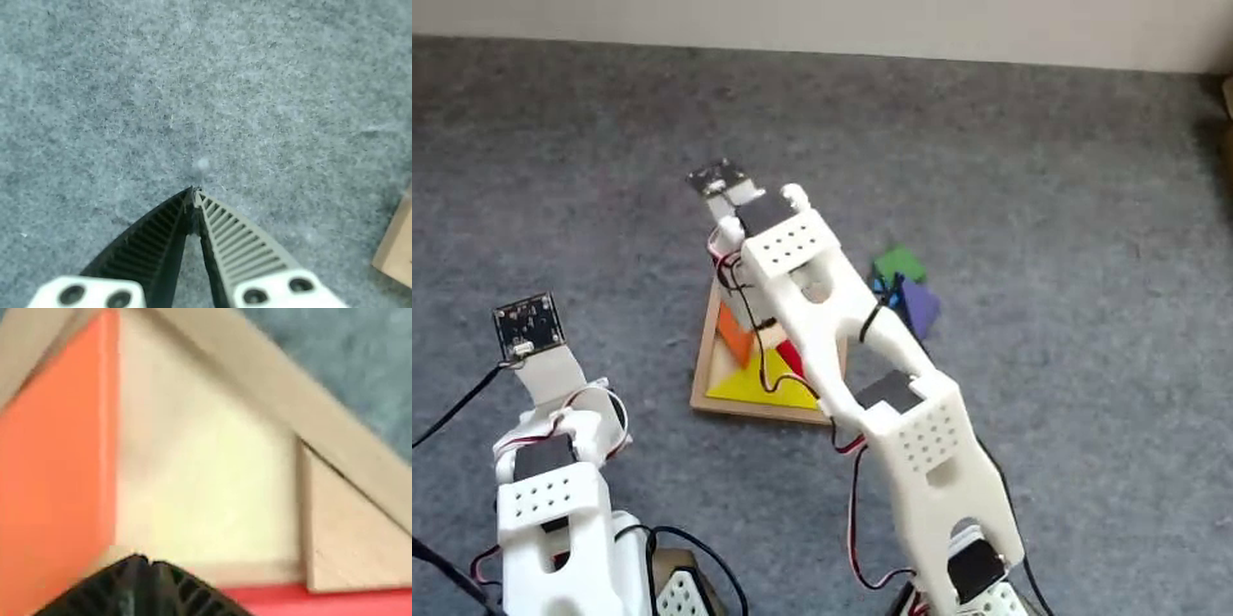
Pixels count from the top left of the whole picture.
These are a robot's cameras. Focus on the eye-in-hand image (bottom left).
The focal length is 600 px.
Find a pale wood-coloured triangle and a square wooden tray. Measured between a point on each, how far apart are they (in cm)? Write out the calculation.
Pale wood-coloured triangle: pixel (354, 539), depth ≈ 13.2 cm
Square wooden tray: pixel (280, 395), depth ≈ 12.2 cm
Difference across the image ≈ 3.5 cm
Depth difference = 13.2 - 12.2 = 1.0 cm
Distance = √(difference across the image² + depth difference²) = √(3.5² + 1.0²) = 3.6 cm
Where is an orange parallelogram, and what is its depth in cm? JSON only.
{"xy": [57, 474], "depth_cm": 12.9}
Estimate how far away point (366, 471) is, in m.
0.127
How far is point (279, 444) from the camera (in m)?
0.131
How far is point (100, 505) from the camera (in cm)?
13.0
